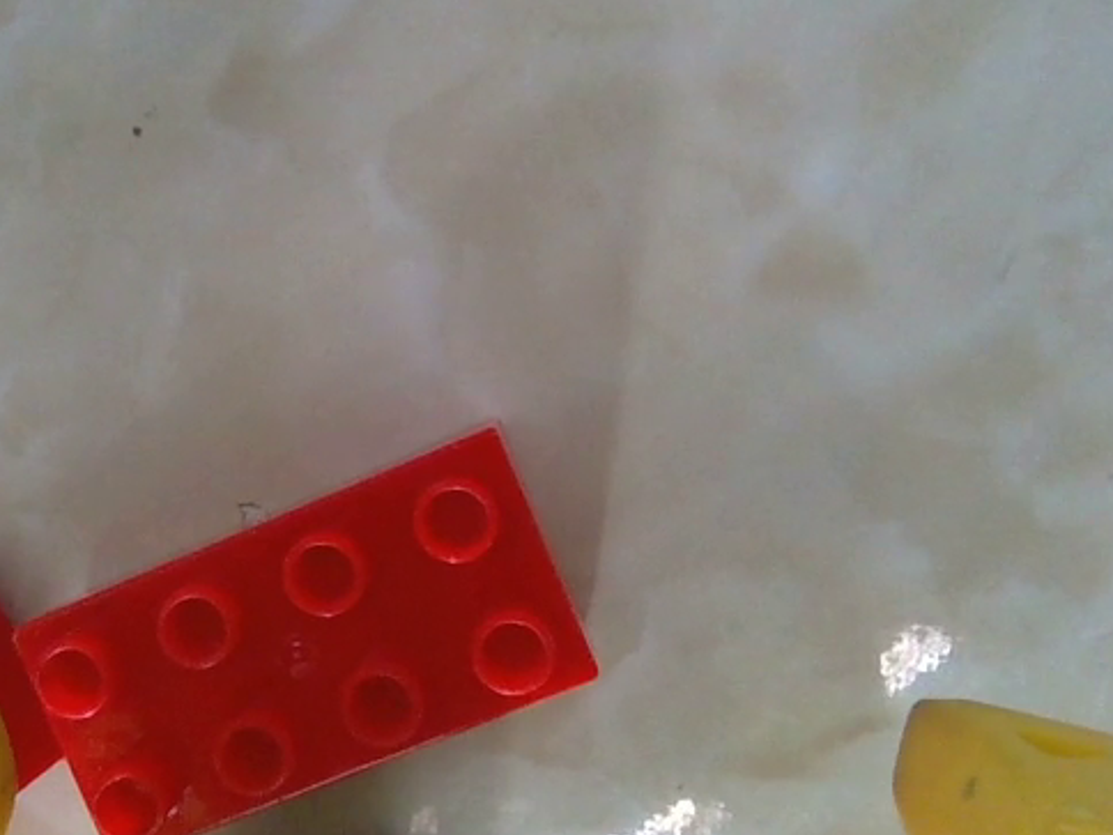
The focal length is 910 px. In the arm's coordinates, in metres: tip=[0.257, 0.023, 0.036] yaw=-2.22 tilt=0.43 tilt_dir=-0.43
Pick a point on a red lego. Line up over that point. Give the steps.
Red lego: at (392, 615)
Going straight down, the gripper lands at: (463, 716)
Offset right in the image: about -0.008 m
Offset up in the image: about 0.011 m
Image right, in the arm's axes = (cos(yaw), sin(yaw)) = (cos(-2.22), sin(-2.22)) = (-0.605, -0.797)
Image up, in the arm's axes = (-sin(yaw), cos(yaw)) = (0.797, -0.605)
Move = offset right * image right + offset up * image up = -0.008 * (-0.605, -0.797) + 0.011 * (0.797, -0.605) = (0.014, 0.000) m
Goal = tip + move = (0.257, 0.023) + (0.014, 0.000) = (0.271, 0.023) m
Distance to move = sqrt(0.014^2 + 0.000^2) = 0.014 m
Lined up already (within 0.02 m)? 0.014 < 0.02, so yes
